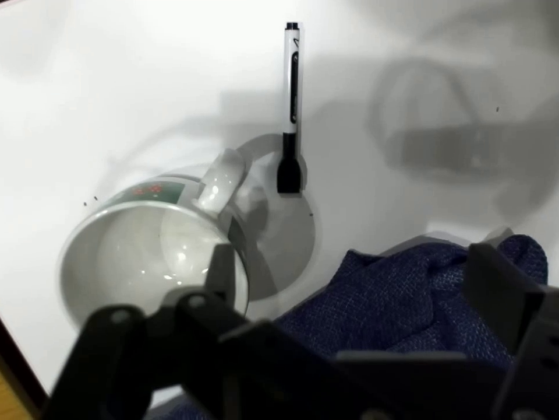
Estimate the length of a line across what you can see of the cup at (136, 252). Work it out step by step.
True span ≈ 11.6 cm
Edge pixels: (61, 295), (230, 199)
Span in the image = √((230 − 61)² + (295 − 199)²) = 194 px
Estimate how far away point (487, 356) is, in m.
0.34
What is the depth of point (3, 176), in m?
0.32
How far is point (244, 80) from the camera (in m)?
0.30
